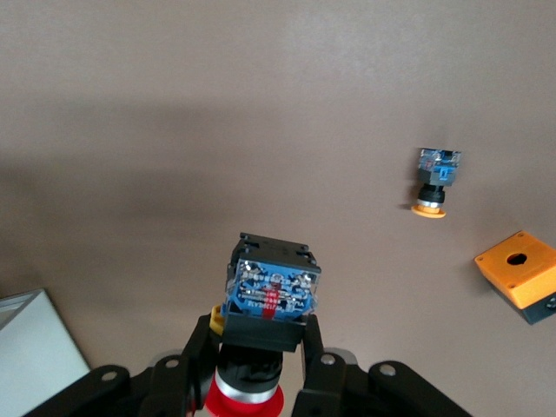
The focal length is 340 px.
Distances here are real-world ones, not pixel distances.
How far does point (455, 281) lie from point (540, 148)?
0.196m

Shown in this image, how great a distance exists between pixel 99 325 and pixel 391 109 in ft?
1.581

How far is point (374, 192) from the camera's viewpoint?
410 mm

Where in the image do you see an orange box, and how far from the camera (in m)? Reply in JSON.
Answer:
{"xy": [519, 278], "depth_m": 0.387}

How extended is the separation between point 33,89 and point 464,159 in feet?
1.607

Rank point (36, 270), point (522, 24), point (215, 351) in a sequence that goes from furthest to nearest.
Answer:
1. point (36, 270)
2. point (522, 24)
3. point (215, 351)

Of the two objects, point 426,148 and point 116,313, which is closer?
point 426,148

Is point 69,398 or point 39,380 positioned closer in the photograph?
point 69,398

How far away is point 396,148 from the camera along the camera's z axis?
391mm

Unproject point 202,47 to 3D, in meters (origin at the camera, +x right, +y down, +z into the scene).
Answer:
(-0.080, -0.168, 0.345)

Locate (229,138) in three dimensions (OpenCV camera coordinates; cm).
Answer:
(-5.7, -8.1, 38.2)

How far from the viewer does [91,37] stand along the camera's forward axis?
0.339 m

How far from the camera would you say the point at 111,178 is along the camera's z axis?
395 mm

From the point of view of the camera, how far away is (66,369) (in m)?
0.453

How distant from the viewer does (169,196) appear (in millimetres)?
406

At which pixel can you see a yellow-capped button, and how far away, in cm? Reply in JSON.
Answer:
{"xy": [433, 178], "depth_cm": 36.8}

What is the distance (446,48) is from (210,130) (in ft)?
0.876

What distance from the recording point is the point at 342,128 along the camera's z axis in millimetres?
380

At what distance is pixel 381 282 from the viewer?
1.511ft
